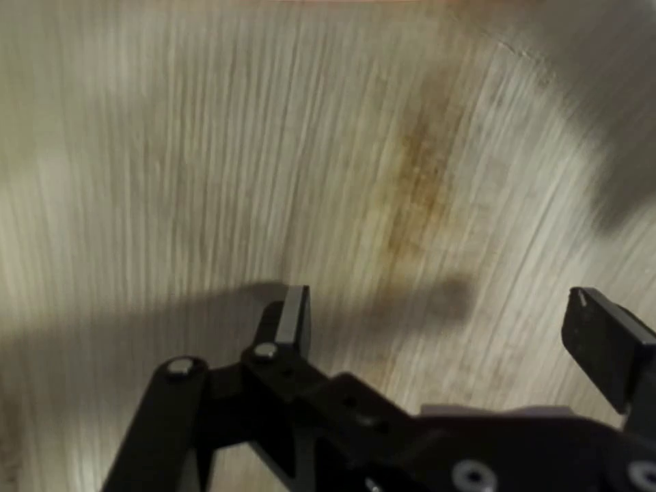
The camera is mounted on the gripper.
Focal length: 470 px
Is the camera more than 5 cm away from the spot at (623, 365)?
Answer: Yes.
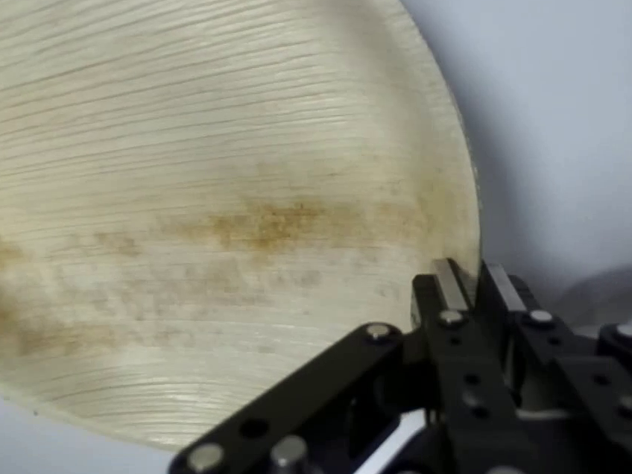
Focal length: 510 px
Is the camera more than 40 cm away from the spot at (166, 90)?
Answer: No.
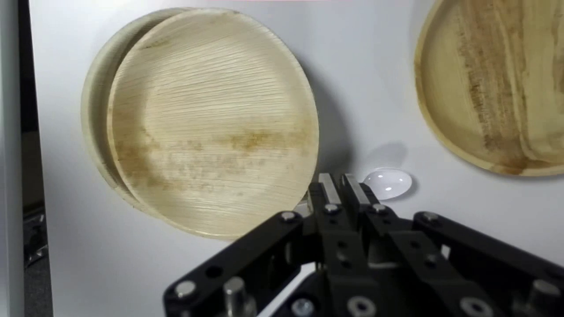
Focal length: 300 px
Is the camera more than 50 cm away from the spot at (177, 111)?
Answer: No.
